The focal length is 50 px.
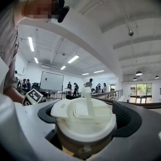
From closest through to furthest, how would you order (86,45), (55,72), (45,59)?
(86,45) < (45,59) < (55,72)

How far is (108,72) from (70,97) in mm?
5475

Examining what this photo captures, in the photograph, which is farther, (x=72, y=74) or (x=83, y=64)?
(x=72, y=74)

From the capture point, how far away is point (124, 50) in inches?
79.98

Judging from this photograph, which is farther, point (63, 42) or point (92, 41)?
point (63, 42)

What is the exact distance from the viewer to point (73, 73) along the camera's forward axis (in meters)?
6.597

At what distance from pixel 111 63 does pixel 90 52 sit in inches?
54.20

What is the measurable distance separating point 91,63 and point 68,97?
4.596m

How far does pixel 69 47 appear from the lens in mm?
2855

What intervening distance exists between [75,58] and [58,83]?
5.829 ft

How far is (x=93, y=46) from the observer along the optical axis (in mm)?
1046

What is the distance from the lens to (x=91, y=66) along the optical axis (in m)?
5.357

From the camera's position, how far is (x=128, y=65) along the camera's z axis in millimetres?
3268

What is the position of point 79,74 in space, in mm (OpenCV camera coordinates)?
(-124, -854, 6909)

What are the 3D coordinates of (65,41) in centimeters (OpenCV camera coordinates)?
(-96.4, -230.3, 232.2)

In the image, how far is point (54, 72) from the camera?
5563mm

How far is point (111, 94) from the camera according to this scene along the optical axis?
2093 mm
